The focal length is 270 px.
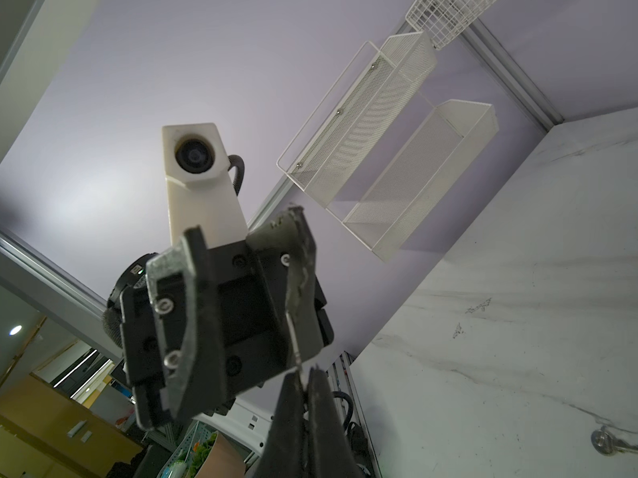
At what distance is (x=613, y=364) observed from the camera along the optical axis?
1.015ft

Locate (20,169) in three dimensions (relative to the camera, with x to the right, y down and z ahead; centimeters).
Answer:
(-69.3, -15.1, 57.4)

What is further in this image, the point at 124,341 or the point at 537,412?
the point at 537,412

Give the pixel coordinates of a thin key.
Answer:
(293, 339)

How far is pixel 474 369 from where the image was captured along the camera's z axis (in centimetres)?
42.7

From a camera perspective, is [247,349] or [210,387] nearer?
[210,387]

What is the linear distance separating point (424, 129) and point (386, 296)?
38.5 centimetres

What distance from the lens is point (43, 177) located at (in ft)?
1.91

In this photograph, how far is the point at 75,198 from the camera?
0.59 meters

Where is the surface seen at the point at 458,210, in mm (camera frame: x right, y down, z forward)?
(338, -66, 678)

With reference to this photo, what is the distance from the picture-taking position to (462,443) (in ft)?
1.24

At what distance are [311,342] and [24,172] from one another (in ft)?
2.76

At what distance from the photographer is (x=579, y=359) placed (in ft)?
1.10

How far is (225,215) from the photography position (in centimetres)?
15.6

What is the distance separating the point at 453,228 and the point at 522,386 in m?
0.39

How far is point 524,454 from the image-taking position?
1.053 feet

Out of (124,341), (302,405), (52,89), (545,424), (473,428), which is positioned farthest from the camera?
(52,89)

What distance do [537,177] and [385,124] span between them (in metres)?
0.33
